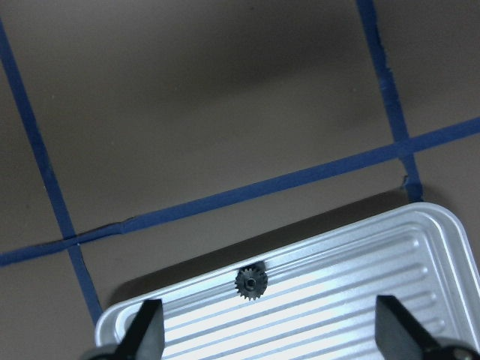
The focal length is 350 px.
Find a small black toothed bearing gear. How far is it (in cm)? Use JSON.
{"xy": [250, 281], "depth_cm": 23.3}
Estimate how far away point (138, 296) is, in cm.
23.9
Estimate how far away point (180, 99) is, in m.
0.24
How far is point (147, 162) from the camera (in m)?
0.24
